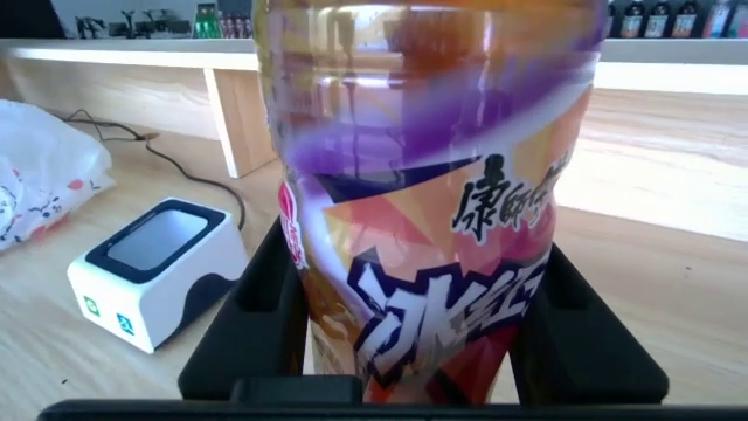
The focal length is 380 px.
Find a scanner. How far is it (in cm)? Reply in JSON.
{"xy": [158, 273], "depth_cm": 28.7}
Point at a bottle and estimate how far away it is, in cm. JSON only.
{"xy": [433, 199], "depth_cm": 6.4}
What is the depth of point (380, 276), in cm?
7.2
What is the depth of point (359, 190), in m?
0.066
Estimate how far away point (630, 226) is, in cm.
40.2
